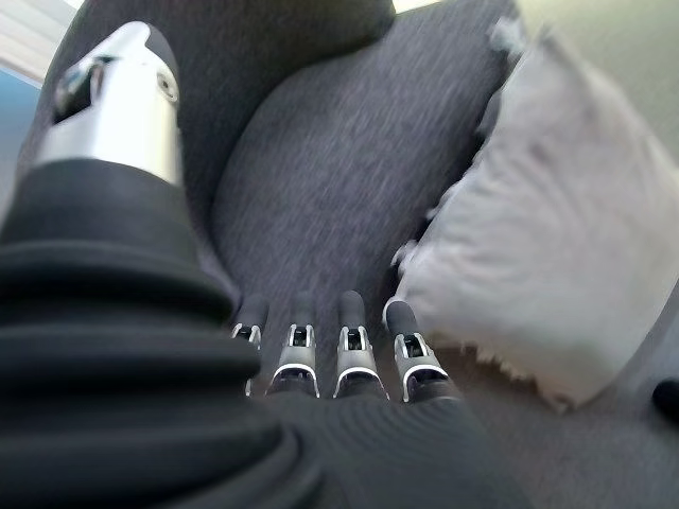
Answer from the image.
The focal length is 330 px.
Is the distance from the camera to the spot at pixel 514,459 greater than the distance to the spot at pixel 638,347?
Answer:
Yes
Going by depth from the camera, is the spot at pixel 536,216 the nearer one relative to the spot at pixel 421,60?
Answer:
Yes
Give me the range from the camera to the spot at pixel 503,251. Report lengths in centimeters.
Answer:
37.1
